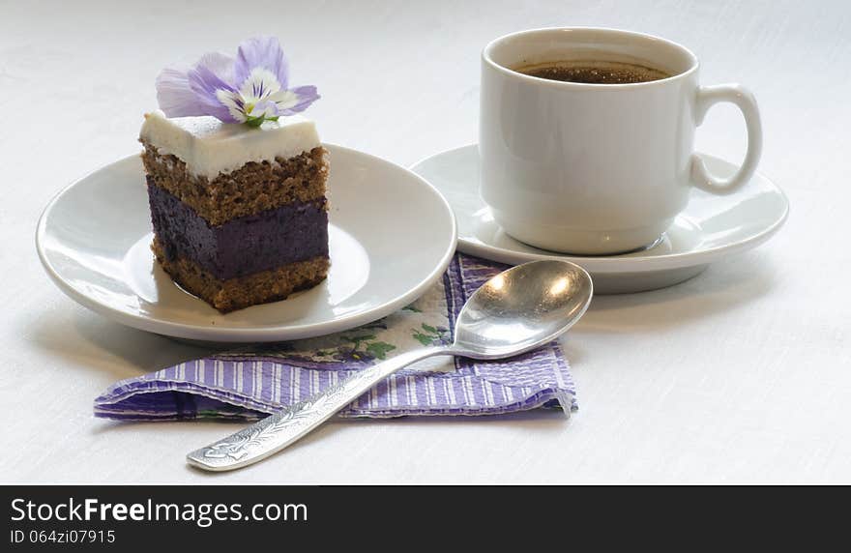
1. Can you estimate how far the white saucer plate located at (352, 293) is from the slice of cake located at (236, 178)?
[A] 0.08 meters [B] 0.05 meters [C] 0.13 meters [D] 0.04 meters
B
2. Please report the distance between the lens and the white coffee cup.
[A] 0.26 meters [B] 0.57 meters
B
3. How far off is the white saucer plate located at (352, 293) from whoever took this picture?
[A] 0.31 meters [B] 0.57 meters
B
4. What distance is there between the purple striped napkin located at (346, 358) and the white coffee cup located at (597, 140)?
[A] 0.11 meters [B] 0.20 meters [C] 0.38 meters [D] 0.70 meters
A
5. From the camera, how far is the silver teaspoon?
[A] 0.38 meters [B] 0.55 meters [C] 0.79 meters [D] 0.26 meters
B
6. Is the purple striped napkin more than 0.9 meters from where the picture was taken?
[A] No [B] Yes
A
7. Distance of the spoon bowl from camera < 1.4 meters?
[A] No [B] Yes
B
